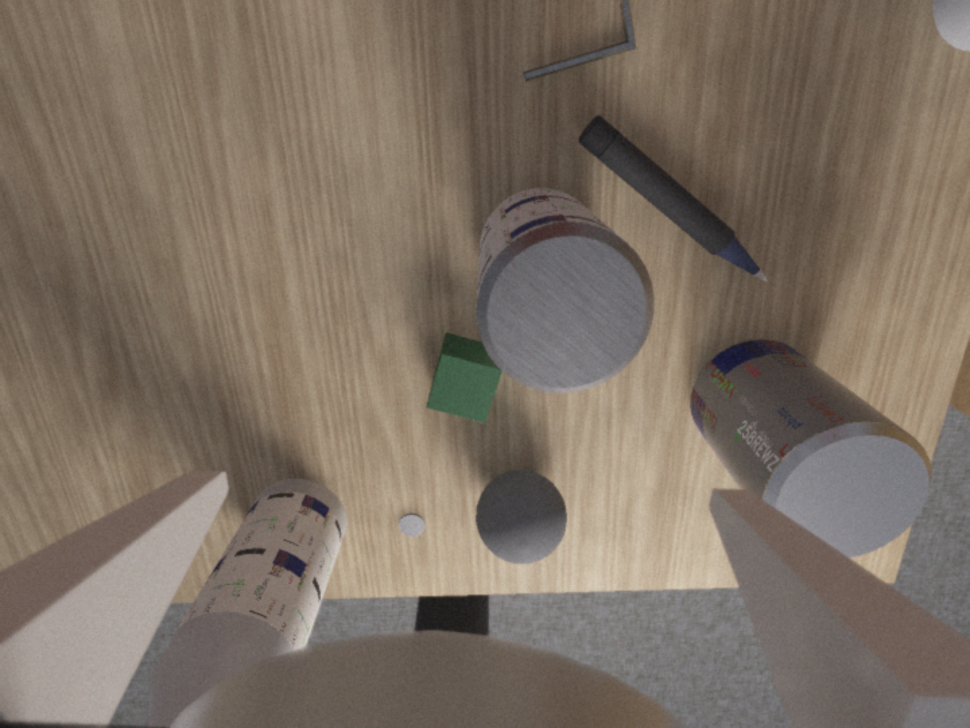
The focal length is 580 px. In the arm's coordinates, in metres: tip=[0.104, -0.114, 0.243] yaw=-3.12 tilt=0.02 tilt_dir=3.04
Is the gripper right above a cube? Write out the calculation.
Cube: pixel (464, 379)
Where the gripper would land: (478, 264)
Error right in the picture ≈ -0.007 m
Error up in the picture ≈ -0.056 m
Picture right, in the arm's axes = (cos(yaw), sin(yaw)) = (cos(-3.12), sin(-3.12)) = (-1.000, -0.022)
Picture up, in the arm's axes = (-sin(yaw), cos(yaw)) = (0.022, -1.000)
Move = error right × picture right + error up × picture up = -0.007 × (-1.000, -0.022) + (-0.056) × (0.022, -1.000) = (0.006, 0.056) m
Target = tip + move = (0.104, -0.114) + (0.006, 0.056) = (0.110, -0.058) m
Distance to move = √(0.006² + 0.056²) = 0.056 m
Lined up (within 0.02 m)? 0.056 ≥ 0.02, so no
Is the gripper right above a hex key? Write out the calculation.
Hex key: pixel (592, 54)
Where the gripper would land: (478, 264)
Error right in the picture ≈ 0.053 m
Error up in the picture ≈ 0.106 m
Picture right, in the arm's axes = (cos(yaw), sin(yaw)) = (cos(-3.12), sin(-3.12)) = (-1.000, -0.022)
Picture up, in the arm's axes = (-sin(yaw), cos(yaw)) = (0.022, -1.000)
Move = error right × picture right + error up × picture up = 0.053 × (-1.000, -0.022) + 0.106 × (0.022, -1.000) = (-0.051, -0.107) m
Target = tip + move = (0.104, -0.114) + (-0.051, -0.107) = (0.053, -0.221) m
Distance to move = √((-0.051)² + (-0.107)²) = 0.119 m
Lined up (within 0.02 m)? 0.119 ≥ 0.02, so no
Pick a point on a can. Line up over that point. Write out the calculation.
Can: pixel (559, 293)
Where the gripper would land: (478, 264)
Error right in the picture ≈ 0.029 m
Error up in the picture ≈ 0.018 m (measured in the arm's xy plane; from this camera angle, the point appears below the landing spot)
Picture right, in the arm's axes = (cos(yaw), sin(yaw)) = (cos(-3.12), sin(-3.12)) = (-1.000, -0.022)
Picture up, in the arm's axes = (-sin(yaw), cos(yaw)) = (0.022, -1.000)
Move = error right × picture right + error up × picture up = 0.029 × (-1.000, -0.022) + 0.018 × (0.022, -1.000) = (-0.029, -0.019) m
Target = tip + move = (0.104, -0.114) + (-0.029, -0.019) = (0.075, -0.133) m
Distance to move = √((-0.029)² + (-0.019)²) = 0.035 m
Lined up before moving (within 0.02 m)? 0.035 ≥ 0.02, so no
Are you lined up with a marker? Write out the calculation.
Marker: pixel (666, 193)
Where the gripper would land: (478, 264)
Error right in the picture ≈ 0.095 m
Error up in the picture ≈ 0.043 m
Picture right, in the arm's axes = (cos(yaw), sin(yaw)) = (cos(-3.12), sin(-3.12)) = (-1.000, -0.022)
Picture up, in the arm's axes = (-sin(yaw), cos(yaw)) = (0.022, -1.000)
Move = error right × picture right + error up × picture up = 0.095 × (-1.000, -0.022) + 0.043 × (0.022, -1.000) = (-0.094, -0.045) m
Target = tip + move = (0.104, -0.114) + (-0.094, -0.045) = (0.010, -0.159) m
Distance to move = √((-0.094)² + (-0.045)²) = 0.104 m
Lined up (within 0.02 m)? 0.104 ≥ 0.02, so no
